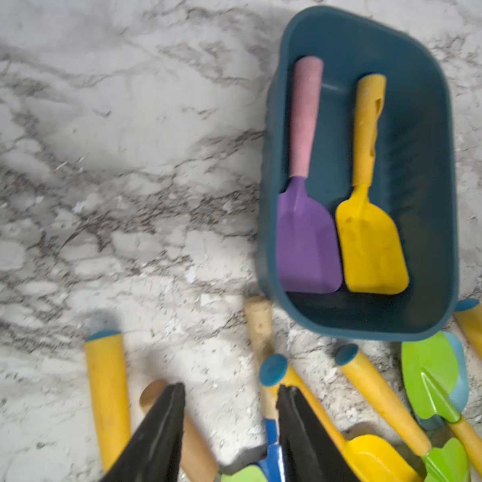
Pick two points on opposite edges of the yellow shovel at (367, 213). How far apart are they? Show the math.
Physical span ≈ 17.6 cm
Endpoints: (355, 104), (377, 293)
Apparent span = √((377 − 355)² + (293 − 104)²) = 190 px
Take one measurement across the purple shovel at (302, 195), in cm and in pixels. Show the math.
Physical span ≈ 18.1 cm
Endpoints: (292, 85), (311, 292)
Apparent span = √((311 − 292)² + (292 − 85)²) = 208 px
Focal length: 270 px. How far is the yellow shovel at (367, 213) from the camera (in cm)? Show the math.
Depth = focal length × physical span / apparent span = 270 × 17.6 / 190 = 25.0 cm
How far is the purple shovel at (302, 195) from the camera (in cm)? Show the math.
Depth = focal length × physical span / apparent span = 270 × 18.1 / 208 = 23.5 cm
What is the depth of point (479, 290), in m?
0.31
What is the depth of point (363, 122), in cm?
26.5
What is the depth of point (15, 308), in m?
0.20
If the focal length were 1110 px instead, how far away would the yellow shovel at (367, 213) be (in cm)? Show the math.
Depth = focal length × physical span / apparent span = 1110 × 17.6 / 190 = 102.8 cm
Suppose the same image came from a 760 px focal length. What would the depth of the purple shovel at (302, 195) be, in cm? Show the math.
Depth = focal length × physical span / apparent span = 760 × 18.1 / 208 = 66.1 cm
